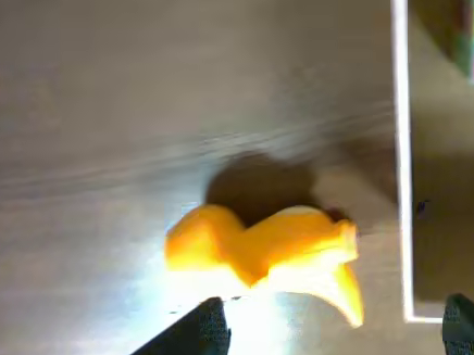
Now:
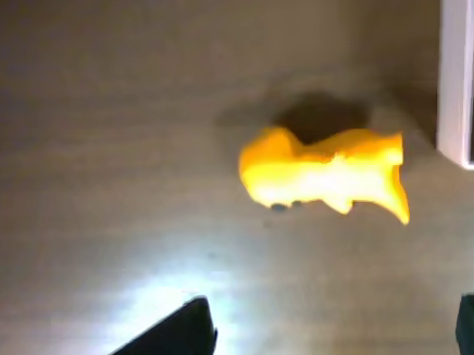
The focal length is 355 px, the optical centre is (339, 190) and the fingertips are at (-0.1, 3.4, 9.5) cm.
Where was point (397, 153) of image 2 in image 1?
[345, 253]
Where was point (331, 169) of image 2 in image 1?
[268, 279]
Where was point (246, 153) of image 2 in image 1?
[169, 249]
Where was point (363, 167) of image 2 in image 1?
[307, 269]
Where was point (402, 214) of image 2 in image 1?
[355, 316]
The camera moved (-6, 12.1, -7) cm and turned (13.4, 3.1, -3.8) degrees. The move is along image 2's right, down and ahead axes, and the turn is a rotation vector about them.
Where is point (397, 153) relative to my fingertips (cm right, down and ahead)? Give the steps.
Match in image 1: (345, 253)
Lens distortion: small
Corrected for the turn = (345, 253) rotated by (-13.4, -3.1, 3.8) degrees = (318, 344)
Parallax in y = 344 - 153 = 191 px
Pixels from centre = 344 - 190 = 154 px
Depth = (focal length * move down - pixels from centre * move ahead) / parallax = (355 * 12.1 - 154 * (-7)) / 191 = (4295.5 - (-1078)) / 191 = 5373.5 / 191 = 28.1 cm
Right of the camera = (x - centre x) * depth / focal length = (397 - 339) * 28.1 / 355 = 4.6 cm
Down from the camera = (y - centre y) * depth / focal length = (153 - 190) * 28.1 / 355 = -2.9 cm
Offset = (right, down, depth) - fingertips = (4.6, -2.9, 28.1) - (-0.1, 3.4, 9.5) = (4.7, -6.3, 18.6) cm
Is that point where the fingertips would close? no
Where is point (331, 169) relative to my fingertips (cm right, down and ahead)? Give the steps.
Match in image 1: (268, 279)
Lens distortion: small
Corrected for the turn = (268, 279) rotated by (-13.4, -3.1, 3.8) degrees = (231, 370)
Parallax in y = 370 - 169 = 201 px
Pixels from centre = 370 - 190 = 180 px
Depth = (focal length * move down - pixels from centre * move ahead) / parallax = (355 * 12.1 - 180 * (-7)) / 201 = (4295.5 - (-1260)) / 201 = 5555.5 / 201 = 27.6 cm
Right of the camera = (x - centre x) * depth / focal length = (331 - 339) * 27.6 / 355 = -0.6 cm
Down from the camera = (y - centre y) * depth / focal length = (169 - 190) * 27.6 / 355 = -1.6 cm
Offset = (right, down, depth) - fingertips = (-0.6, -1.6, 27.6) - (-0.1, 3.4, 9.5) = (-0.5, -5.0, 18.1) cm
Is that point where the fingertips would close? no
